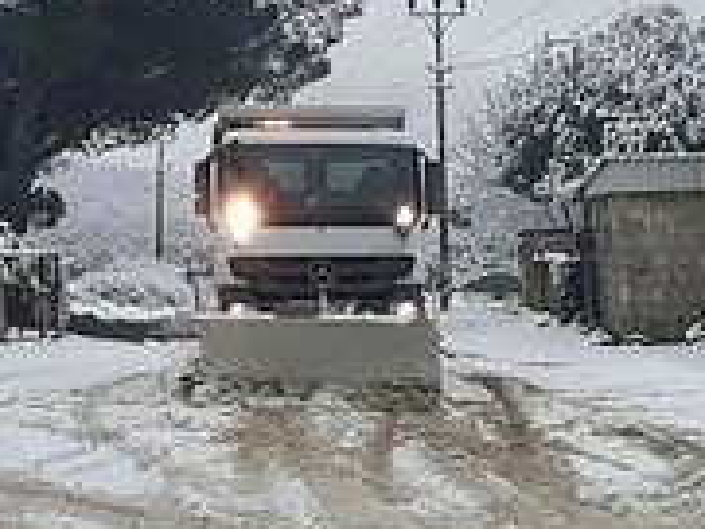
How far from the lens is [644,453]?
61.0ft

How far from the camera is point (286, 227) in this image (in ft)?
75.3

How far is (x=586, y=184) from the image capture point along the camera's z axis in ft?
144

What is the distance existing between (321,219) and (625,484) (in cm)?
741

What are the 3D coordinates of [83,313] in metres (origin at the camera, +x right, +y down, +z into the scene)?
(-5.74, 1.04, 44.00)

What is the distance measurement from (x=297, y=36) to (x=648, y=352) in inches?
729

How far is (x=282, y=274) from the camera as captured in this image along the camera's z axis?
23011 mm

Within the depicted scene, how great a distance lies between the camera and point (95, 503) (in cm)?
1478

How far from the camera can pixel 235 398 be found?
21967 millimetres

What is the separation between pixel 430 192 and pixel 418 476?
7534mm

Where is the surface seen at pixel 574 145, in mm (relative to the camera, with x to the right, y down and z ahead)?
(6582, -3520, 60497)

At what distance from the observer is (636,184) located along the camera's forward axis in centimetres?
3993

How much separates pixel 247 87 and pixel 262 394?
30.1m

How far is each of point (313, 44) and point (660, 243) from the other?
635 inches

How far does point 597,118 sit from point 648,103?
237 centimetres

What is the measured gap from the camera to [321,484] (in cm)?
1575

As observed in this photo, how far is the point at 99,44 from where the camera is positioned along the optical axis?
48.4 metres

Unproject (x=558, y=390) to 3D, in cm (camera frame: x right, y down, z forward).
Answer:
(261, 160, 2585)
